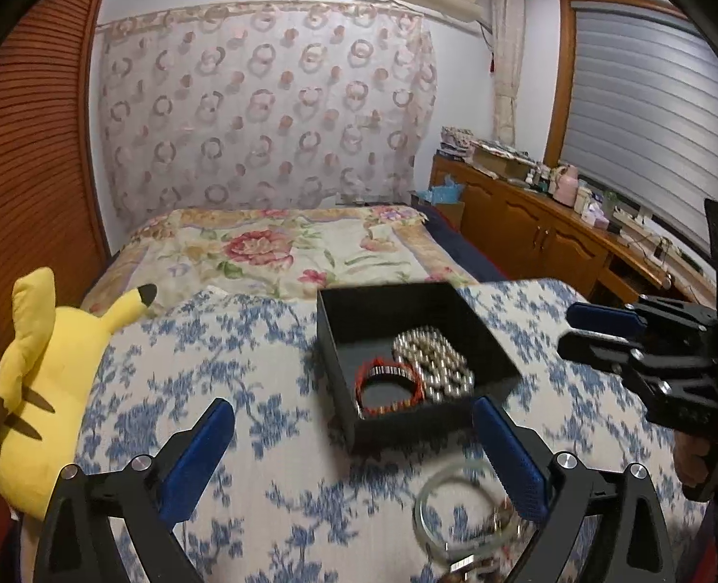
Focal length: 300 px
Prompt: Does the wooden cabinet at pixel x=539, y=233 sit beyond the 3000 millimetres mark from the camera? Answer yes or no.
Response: No.

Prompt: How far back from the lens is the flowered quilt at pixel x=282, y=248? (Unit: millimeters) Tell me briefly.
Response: Around 1043 millimetres.

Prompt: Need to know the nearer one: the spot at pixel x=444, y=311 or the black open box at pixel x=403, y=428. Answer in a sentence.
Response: The black open box at pixel x=403, y=428 is the nearer one.

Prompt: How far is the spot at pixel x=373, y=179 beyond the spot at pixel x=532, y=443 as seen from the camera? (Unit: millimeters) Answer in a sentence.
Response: That's about 2013 millimetres.

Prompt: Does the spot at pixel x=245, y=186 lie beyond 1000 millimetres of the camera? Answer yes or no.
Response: Yes.

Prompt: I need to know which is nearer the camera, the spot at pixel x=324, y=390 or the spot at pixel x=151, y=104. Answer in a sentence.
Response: The spot at pixel x=324, y=390 is in front.

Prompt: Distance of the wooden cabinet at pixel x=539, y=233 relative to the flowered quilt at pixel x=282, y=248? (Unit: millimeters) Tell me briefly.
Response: Estimated: 1271 millimetres.

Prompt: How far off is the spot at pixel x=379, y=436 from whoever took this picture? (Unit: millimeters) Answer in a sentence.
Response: The spot at pixel x=379, y=436 sits about 172 millimetres away.

